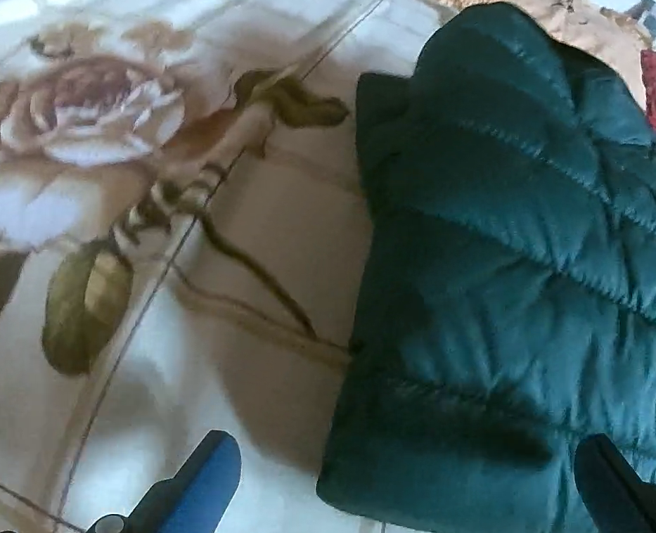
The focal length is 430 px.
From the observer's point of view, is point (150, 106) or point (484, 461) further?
point (150, 106)

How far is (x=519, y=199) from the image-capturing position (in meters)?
0.123

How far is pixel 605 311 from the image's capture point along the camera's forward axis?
0.113 meters

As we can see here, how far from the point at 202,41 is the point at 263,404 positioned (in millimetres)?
259

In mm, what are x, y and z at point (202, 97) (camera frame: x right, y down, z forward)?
(-76, -100, 235)

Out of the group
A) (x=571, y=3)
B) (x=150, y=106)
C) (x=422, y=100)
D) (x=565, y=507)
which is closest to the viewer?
(x=565, y=507)

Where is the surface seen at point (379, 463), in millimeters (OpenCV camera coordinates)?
(13, 55, 111)

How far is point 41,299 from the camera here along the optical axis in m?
0.140

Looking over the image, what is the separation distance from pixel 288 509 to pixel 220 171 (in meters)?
0.141

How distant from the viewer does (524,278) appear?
0.379 ft

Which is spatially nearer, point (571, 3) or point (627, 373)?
point (627, 373)

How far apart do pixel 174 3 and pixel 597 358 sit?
0.387 meters

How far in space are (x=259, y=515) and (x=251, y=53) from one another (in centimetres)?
28.4

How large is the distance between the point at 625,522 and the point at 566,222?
9.1cm

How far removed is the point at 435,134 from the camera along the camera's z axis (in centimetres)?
14.1

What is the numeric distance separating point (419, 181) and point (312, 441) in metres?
0.093

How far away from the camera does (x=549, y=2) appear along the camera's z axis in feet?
2.309

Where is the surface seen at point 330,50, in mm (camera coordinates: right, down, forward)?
(-4, -172, 313)

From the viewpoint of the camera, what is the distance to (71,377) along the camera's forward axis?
127mm

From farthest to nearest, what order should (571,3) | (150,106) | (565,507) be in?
1. (571,3)
2. (150,106)
3. (565,507)

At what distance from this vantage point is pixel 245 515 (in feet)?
0.388

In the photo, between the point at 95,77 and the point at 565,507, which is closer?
the point at 565,507

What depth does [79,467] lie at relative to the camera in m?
0.109
